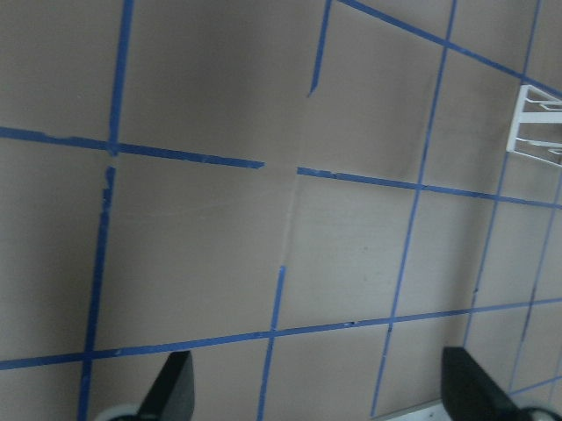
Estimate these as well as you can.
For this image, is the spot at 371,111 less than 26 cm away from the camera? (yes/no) No
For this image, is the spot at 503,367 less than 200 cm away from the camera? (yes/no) Yes
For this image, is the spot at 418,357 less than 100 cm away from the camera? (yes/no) Yes
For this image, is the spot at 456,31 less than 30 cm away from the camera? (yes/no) No
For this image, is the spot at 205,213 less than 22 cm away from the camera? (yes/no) No
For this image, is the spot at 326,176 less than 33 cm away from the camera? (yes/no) No
